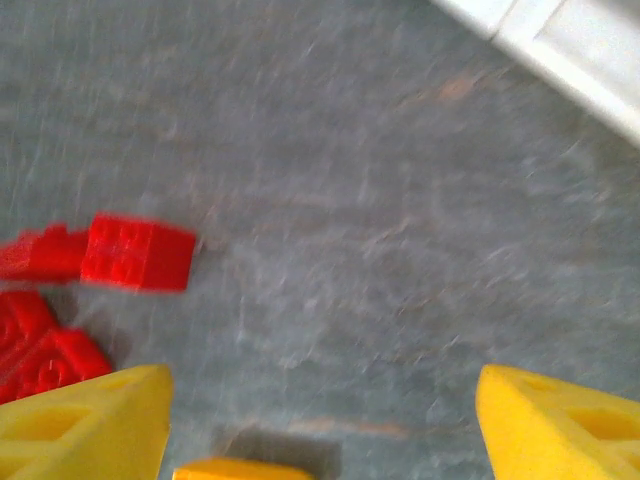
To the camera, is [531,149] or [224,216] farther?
[224,216]

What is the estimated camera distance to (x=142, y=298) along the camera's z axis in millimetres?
209

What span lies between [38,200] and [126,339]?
10.4cm

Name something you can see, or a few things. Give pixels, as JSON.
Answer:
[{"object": "yellow-orange lego", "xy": [235, 468]}]

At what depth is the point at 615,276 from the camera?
0.170 m

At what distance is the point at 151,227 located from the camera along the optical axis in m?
0.173

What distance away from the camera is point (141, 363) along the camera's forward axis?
8.03 inches

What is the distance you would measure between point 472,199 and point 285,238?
0.093 metres

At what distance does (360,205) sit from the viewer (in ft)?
0.642

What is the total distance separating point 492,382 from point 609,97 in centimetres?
12.9

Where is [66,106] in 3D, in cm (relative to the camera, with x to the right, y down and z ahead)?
(-15.9, -8.0, 23.9)

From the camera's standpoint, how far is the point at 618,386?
163mm

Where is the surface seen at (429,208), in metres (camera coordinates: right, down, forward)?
(0.051, -0.014, 0.189)

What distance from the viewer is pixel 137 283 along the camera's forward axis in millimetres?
169

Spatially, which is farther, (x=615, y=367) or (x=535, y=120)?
(x=535, y=120)

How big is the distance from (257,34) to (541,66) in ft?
0.490

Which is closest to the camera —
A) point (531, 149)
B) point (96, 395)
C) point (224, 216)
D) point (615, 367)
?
point (96, 395)

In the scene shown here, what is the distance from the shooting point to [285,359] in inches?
7.50
